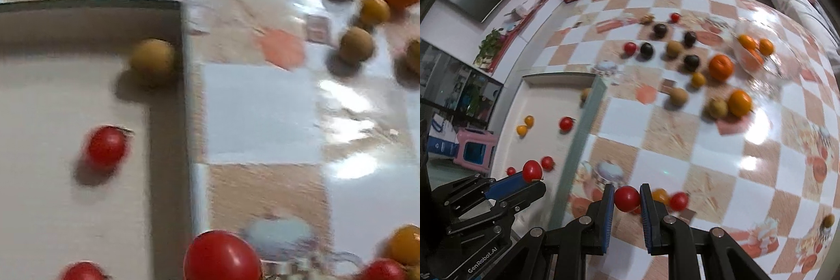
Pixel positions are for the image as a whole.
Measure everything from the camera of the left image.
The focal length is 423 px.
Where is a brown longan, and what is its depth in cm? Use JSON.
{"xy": [152, 62], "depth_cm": 21.2}
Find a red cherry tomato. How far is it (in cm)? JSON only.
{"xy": [223, 271], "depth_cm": 11.2}
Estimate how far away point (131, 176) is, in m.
0.213
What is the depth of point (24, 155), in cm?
20.5
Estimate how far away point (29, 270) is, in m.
0.188
